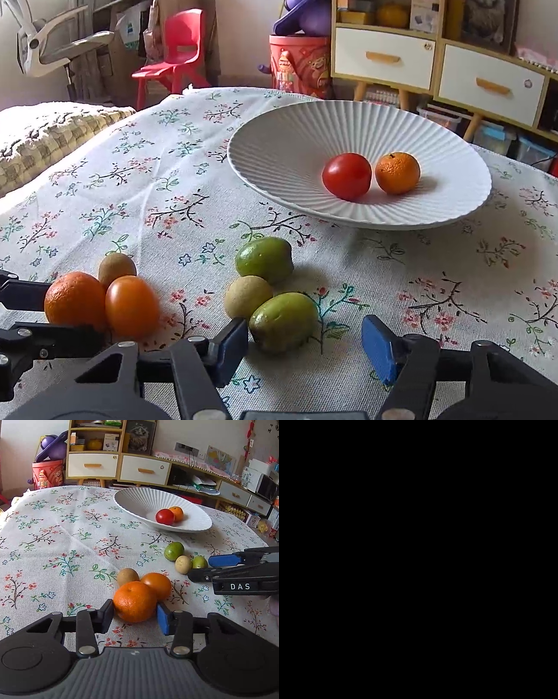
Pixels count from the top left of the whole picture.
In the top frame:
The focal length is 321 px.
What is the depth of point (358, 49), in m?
0.931
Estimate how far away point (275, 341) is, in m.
0.139
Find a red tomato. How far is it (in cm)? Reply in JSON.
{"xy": [347, 176], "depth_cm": 22.0}
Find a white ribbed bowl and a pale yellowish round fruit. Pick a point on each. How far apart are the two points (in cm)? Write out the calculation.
White ribbed bowl: at (289, 145), depth ≈ 26.8 cm
Pale yellowish round fruit: at (248, 294), depth ≈ 15.5 cm
Gap across the image ≈ 11.2 cm
Depth gap = 26.8 − 15.5 = 11.3 cm
Total distance = √(gap across the image² + depth gap²) = √(11.2² + 11.3²) = 15.9 cm
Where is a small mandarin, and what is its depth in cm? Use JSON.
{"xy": [397, 173], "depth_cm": 22.4}
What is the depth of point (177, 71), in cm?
107.8
